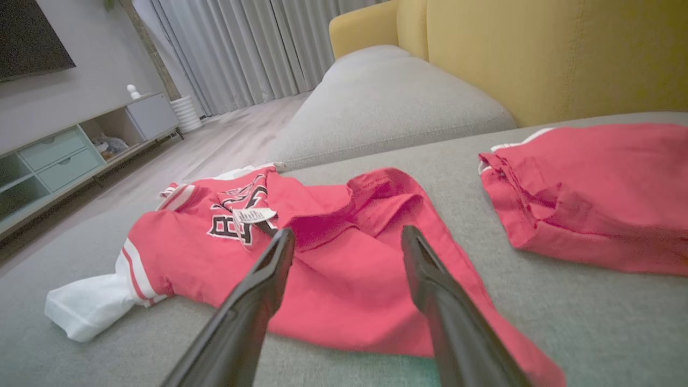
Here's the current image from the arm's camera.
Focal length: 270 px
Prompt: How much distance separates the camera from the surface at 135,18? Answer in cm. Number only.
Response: 243.1

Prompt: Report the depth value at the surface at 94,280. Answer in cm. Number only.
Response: 22.0

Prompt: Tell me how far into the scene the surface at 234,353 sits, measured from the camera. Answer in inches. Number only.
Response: 2.3

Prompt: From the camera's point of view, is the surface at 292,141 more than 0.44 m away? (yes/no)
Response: Yes.

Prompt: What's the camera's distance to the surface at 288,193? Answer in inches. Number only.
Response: 9.7

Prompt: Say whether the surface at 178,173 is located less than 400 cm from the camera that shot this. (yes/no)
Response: Yes.

